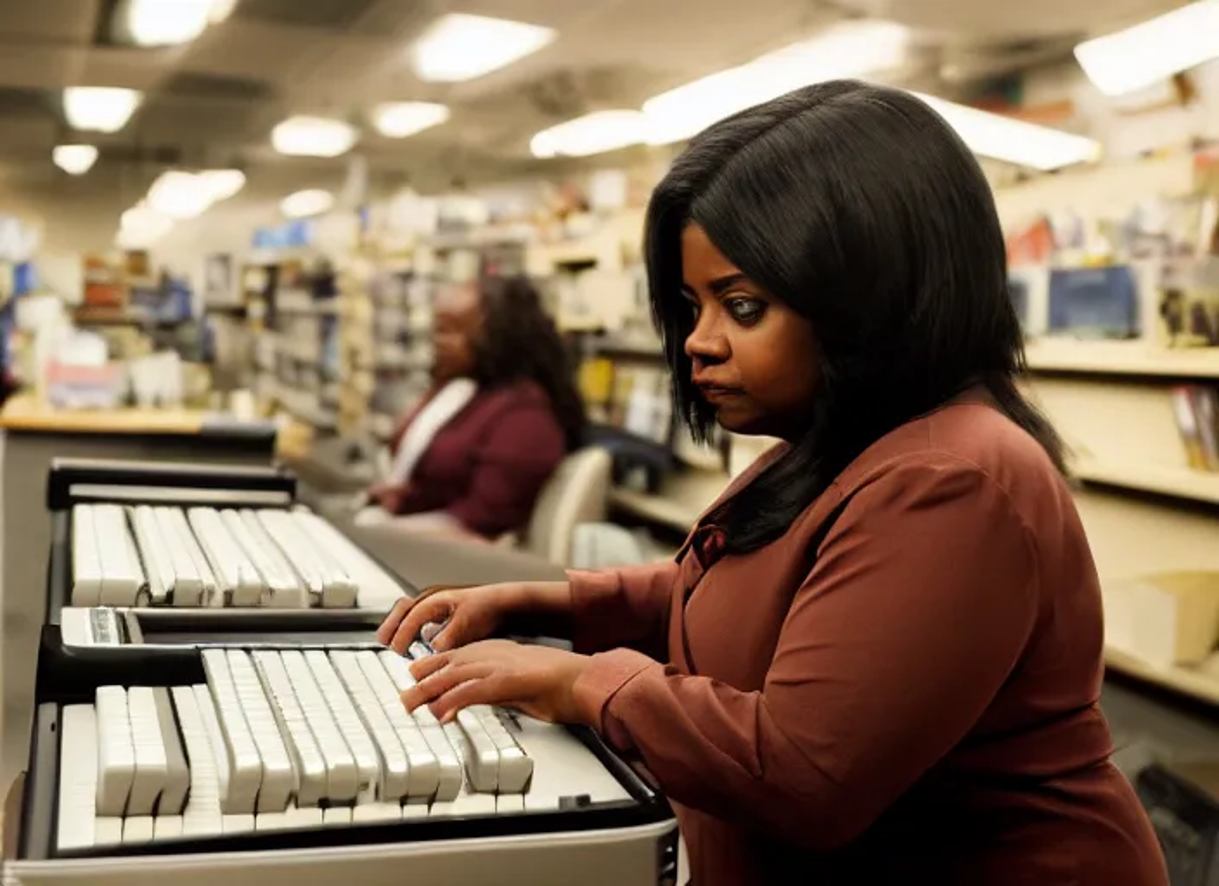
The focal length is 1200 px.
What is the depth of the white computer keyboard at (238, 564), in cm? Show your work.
Endpoints: (73, 581), (399, 585)
True size ~ 39.0 cm
Apparent size = sqrt((399 - 73)**2 + (585 - 581)**2) = 326 px
Depth = focal length * true size / apparent size = 1200 * 39.0 / 326 = 143.6 cm
